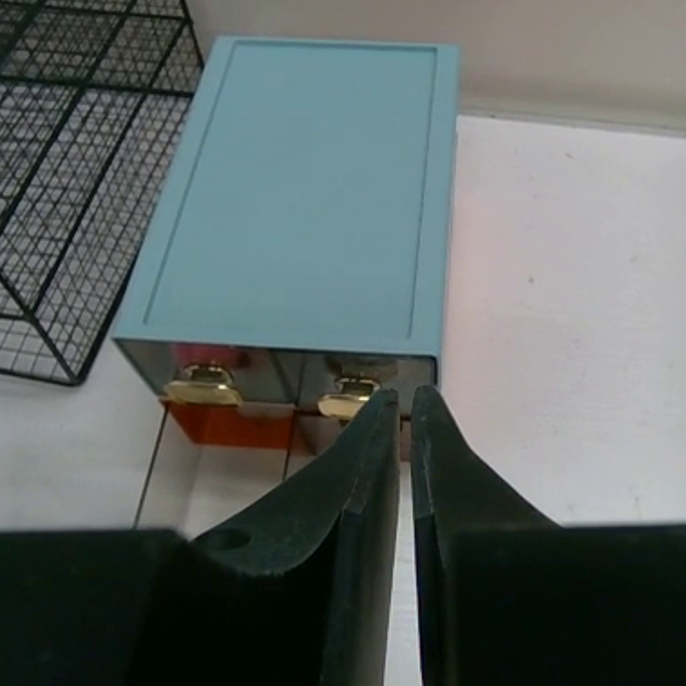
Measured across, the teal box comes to 16 centimeters.
